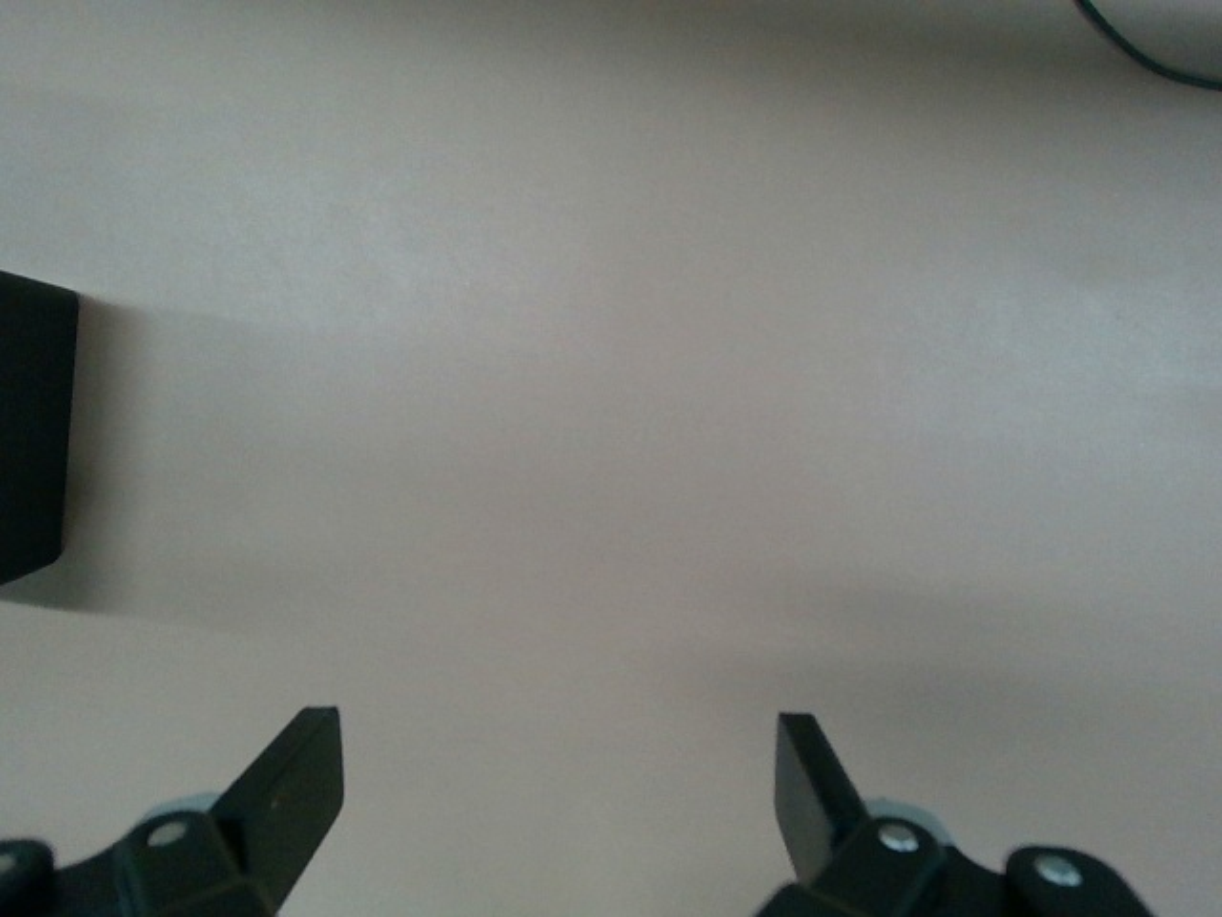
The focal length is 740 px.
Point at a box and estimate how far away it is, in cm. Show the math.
Location: (35, 430)
Edge pixels: (40, 281), (40, 570)
Size in the image = 570 − 281 = 289 px
Actual size ≈ 21.9 cm
Distance = focal length × actual size ÷ size in the image = 740 × 21.9 ÷ 289 = 56.1 cm
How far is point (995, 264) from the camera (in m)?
0.558
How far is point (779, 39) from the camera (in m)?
0.549
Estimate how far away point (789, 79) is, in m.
0.551
